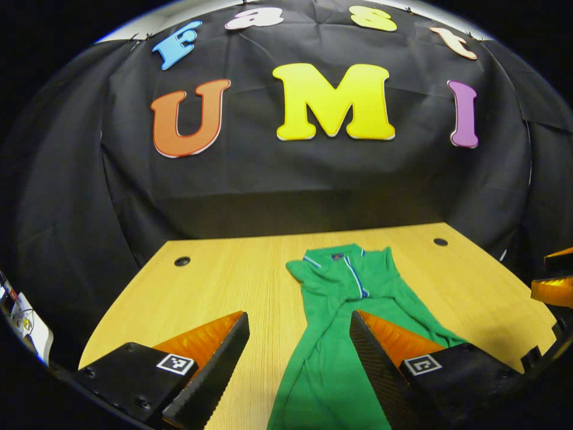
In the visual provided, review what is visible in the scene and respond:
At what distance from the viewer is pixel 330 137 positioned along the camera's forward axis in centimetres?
45.7

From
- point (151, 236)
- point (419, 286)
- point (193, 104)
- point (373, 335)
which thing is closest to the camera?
point (373, 335)

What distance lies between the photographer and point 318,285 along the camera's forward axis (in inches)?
13.31

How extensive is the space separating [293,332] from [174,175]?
0.560 metres

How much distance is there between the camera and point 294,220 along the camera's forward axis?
567mm

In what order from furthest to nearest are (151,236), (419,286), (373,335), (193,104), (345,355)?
(151,236)
(193,104)
(419,286)
(345,355)
(373,335)

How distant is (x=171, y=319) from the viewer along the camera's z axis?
0.262m

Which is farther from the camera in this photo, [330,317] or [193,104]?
[193,104]

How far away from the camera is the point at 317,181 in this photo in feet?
1.678

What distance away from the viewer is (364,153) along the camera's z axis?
1.544ft

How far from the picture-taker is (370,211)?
54.9 centimetres

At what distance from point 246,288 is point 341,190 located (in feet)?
1.246

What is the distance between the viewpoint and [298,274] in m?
0.378

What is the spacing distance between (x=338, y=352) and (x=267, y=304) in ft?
0.525

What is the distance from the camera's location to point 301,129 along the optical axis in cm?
45.0

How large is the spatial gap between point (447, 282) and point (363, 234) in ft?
0.992

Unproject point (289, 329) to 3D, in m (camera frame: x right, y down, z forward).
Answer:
(0.001, 0.209, 0.257)

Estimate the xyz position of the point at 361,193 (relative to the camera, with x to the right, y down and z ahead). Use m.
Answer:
(0.218, -0.071, 0.523)

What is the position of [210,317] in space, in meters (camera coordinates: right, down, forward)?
(-0.140, 0.207, 0.279)

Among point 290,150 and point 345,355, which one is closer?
point 345,355

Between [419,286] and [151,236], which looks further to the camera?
[151,236]

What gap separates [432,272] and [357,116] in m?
0.487

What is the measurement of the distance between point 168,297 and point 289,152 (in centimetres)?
49.6
